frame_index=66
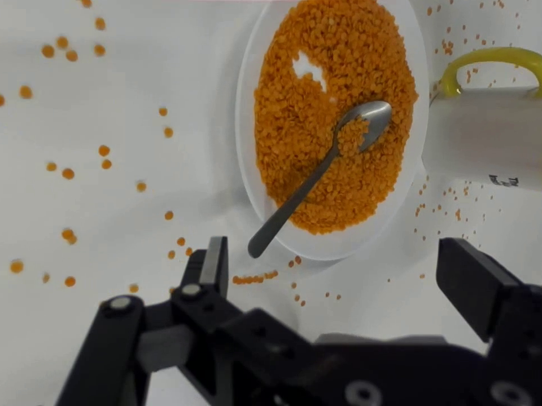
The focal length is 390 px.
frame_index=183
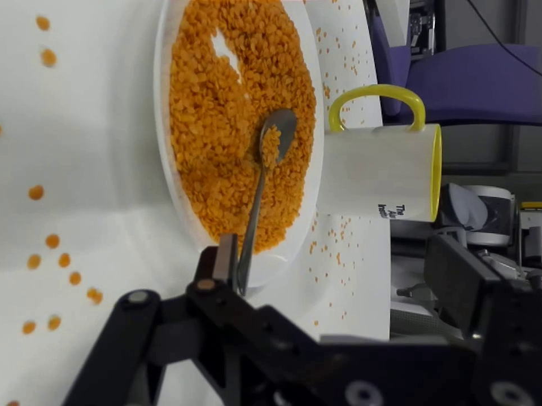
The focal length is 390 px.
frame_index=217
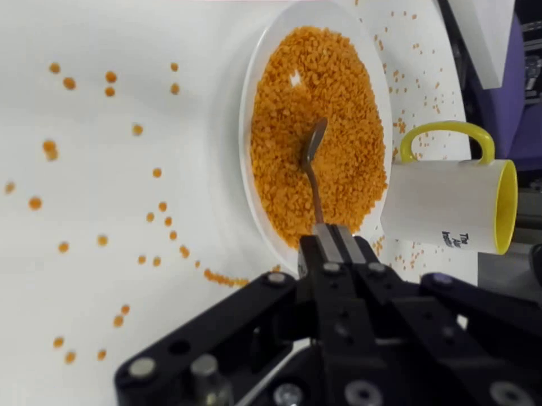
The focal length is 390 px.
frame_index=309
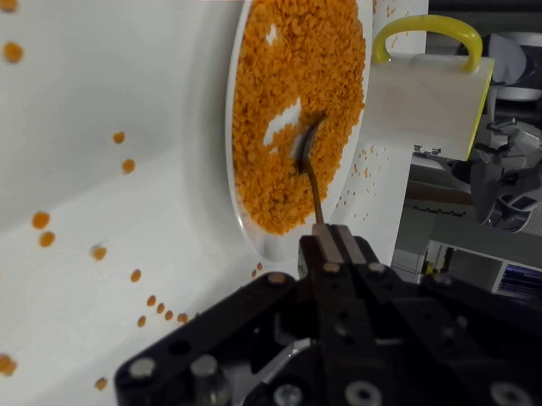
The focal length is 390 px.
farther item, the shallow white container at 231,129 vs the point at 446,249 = the point at 446,249
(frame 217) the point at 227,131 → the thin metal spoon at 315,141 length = 6.8 centimetres
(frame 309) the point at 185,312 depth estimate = 17.3 centimetres
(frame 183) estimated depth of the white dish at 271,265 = 23.3 centimetres
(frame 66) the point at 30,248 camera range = 15.6 centimetres
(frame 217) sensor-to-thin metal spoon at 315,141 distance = 25.3 centimetres
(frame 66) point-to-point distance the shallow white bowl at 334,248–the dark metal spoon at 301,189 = 5.8 centimetres
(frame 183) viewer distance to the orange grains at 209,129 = 18.0 centimetres
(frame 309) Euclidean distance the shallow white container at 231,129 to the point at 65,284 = 7.9 centimetres
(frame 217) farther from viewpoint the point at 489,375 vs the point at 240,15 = the point at 240,15
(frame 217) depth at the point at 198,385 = 8.5 centimetres
